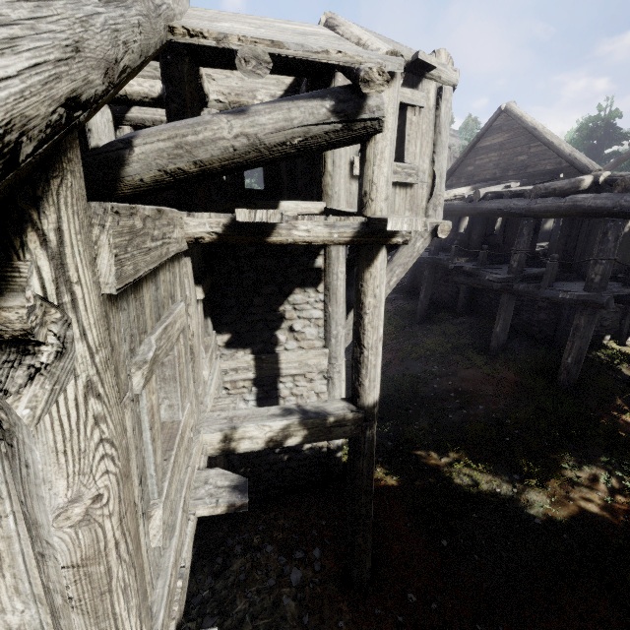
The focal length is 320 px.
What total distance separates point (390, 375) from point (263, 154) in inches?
356

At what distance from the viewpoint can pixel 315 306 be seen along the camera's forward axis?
6418 mm

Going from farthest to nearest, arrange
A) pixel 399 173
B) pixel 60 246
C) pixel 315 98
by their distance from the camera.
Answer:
pixel 399 173 → pixel 315 98 → pixel 60 246

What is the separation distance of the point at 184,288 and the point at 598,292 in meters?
9.28

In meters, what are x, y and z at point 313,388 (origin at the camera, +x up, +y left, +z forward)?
(-1.59, 0.03, 6.84)

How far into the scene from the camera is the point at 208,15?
13.4 ft

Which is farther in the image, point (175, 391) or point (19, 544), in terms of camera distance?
point (175, 391)

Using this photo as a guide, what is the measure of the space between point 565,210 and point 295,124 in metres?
8.73

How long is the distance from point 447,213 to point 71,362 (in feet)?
47.1

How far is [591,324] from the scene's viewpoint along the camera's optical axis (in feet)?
26.0

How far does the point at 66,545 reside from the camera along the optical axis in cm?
143

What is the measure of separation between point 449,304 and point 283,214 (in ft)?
48.3

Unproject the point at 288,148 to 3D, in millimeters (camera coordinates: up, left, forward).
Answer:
(1796, 281, 3391)

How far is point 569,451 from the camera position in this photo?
22.2 feet

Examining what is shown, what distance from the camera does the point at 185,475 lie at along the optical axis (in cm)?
327

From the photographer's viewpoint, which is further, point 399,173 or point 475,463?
point 475,463

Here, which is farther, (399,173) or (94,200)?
(399,173)

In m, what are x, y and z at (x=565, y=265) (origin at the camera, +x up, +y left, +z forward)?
(1.68, -8.47, 10.65)

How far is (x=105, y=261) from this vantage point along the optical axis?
147cm

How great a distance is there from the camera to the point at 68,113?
3.48 ft

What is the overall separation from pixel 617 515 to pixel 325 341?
6195mm

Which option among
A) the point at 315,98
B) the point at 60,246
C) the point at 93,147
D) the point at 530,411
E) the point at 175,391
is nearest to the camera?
the point at 60,246

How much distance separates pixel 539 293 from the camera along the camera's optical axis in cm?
901
